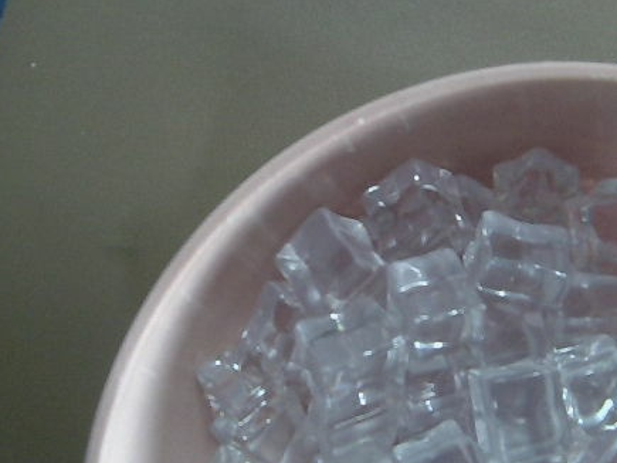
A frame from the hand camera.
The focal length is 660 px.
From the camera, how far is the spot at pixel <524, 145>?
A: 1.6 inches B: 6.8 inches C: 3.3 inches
B
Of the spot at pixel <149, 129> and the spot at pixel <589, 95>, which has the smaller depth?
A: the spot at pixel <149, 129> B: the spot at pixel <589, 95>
B
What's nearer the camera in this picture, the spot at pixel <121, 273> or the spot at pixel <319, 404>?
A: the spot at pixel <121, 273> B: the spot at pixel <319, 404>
B
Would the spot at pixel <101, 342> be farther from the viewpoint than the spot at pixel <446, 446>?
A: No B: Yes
B
